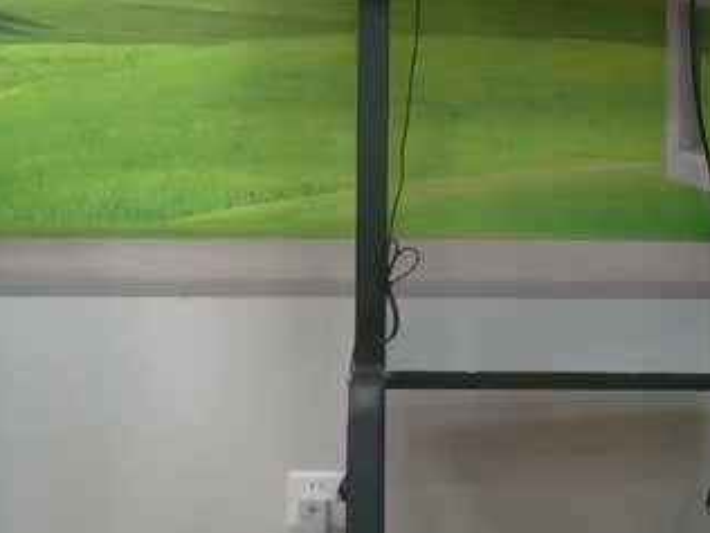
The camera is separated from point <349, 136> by 1.3 m.
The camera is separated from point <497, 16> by 1.3 m.
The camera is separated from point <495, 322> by 1.3 m.
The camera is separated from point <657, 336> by 1.3 m.
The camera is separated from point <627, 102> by 1.3 m.
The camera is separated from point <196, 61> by 1.4 m.
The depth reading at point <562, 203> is 1.3 m.
